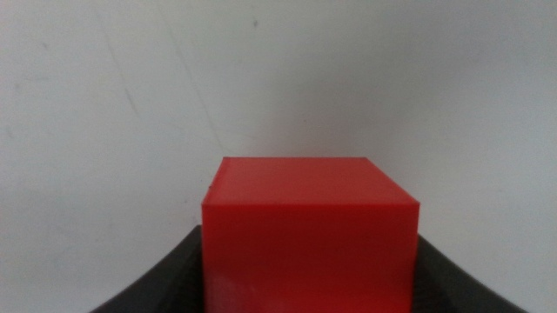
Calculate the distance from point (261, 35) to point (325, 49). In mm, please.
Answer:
26
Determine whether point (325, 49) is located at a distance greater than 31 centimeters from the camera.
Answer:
No.
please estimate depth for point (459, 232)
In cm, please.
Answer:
16.6
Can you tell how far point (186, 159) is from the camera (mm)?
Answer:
157
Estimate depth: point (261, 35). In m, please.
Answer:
0.155
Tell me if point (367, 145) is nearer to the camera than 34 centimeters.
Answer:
Yes.
